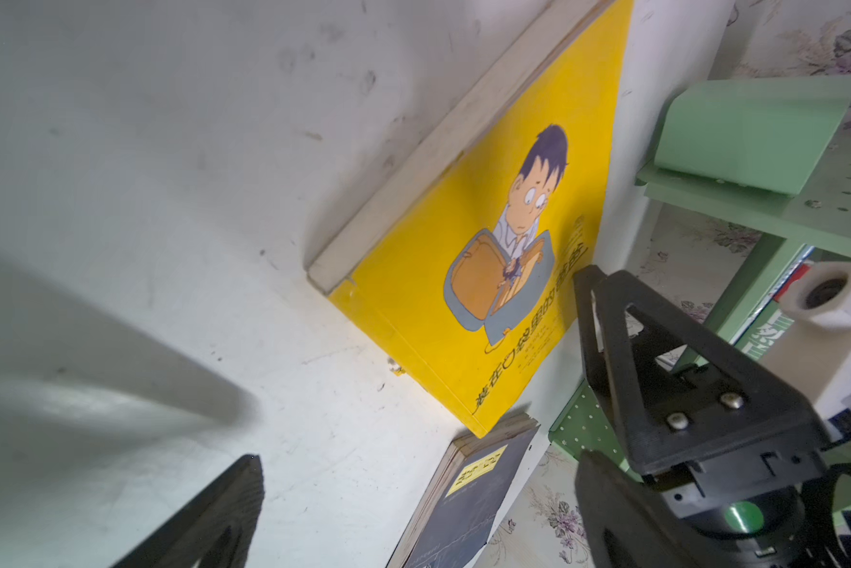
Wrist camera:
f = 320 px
Query: If this scene were split into depth-ordered layers for compositing, would the layer for the yellow book at column 458, row 294 sit below the layer for the yellow label at column 462, row 480? Answer in JSON.
Result: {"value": "no"}
Query: With +z pointing forward from the camera, does the yellow book at column 458, row 294 have the greater z coordinate compared with the yellow label at column 462, row 480? Answer in JSON.
Result: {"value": "no"}
